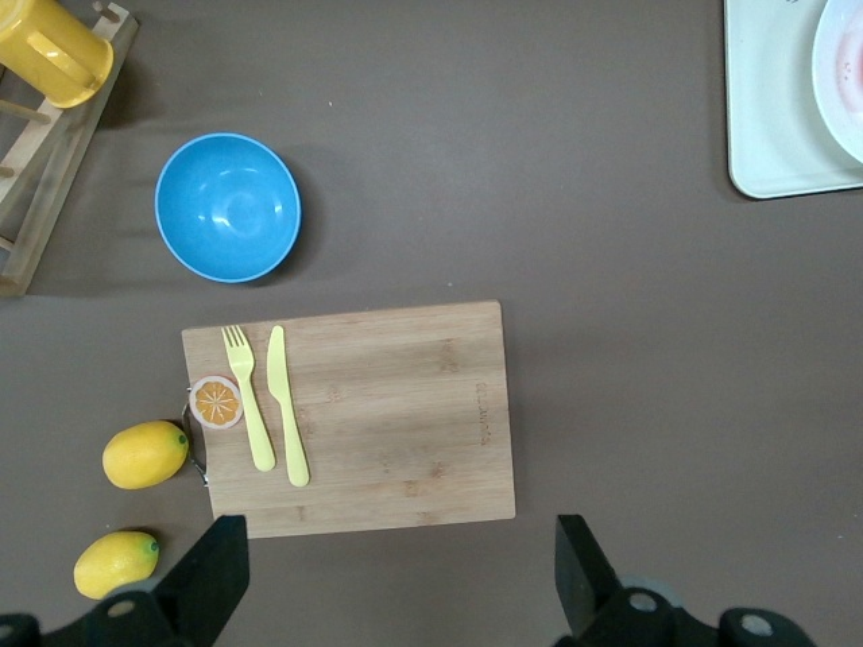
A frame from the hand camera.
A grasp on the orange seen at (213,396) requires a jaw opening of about 0.05 m.
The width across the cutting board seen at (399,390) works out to 0.32 m.
